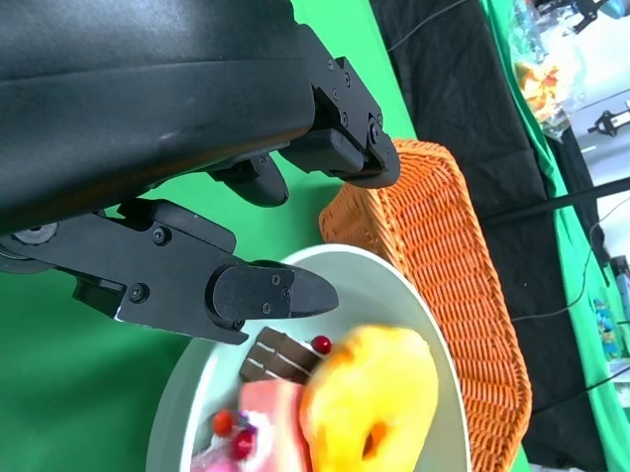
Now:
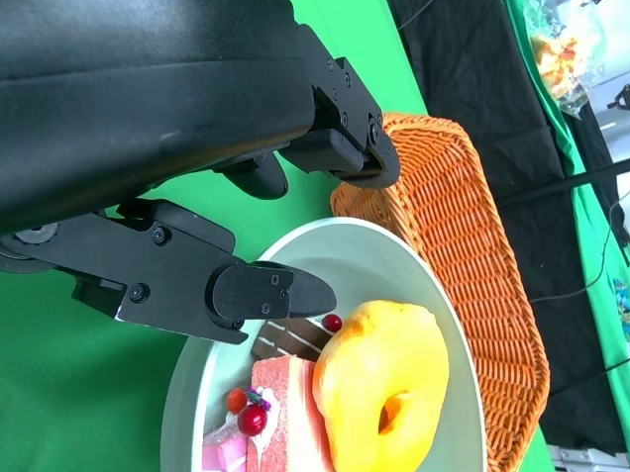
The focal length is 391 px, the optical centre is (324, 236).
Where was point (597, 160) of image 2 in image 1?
[579, 183]
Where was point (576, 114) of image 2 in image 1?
[558, 137]
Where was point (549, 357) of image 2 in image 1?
[531, 377]
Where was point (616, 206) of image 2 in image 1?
[596, 227]
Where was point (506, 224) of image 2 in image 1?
[491, 244]
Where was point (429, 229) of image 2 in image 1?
[415, 249]
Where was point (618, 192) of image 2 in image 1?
[598, 214]
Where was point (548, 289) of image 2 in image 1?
[531, 307]
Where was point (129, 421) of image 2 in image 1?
[110, 444]
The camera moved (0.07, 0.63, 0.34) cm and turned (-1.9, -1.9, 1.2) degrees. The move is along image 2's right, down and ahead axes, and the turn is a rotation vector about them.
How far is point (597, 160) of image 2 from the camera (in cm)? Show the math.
Match in image 1: (579, 183)
Lens distortion: small
Without the rotation = (579, 183) rotated by (1.9, 1.9, -1.2) degrees = (598, 163)
Disparity in y = 163 - 160 = 3 px, too small to triangulate
Depth ≈ 102.7 cm
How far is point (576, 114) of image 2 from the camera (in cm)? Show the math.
Match in image 1: (558, 137)
Lens distortion: small
Without the rotation = (558, 137) rotated by (1.9, 1.9, -1.2) degrees = (576, 116)
Disparity in y = 116 - 114 = 2 px, too small to triangulate
Depth ≈ 90.9 cm
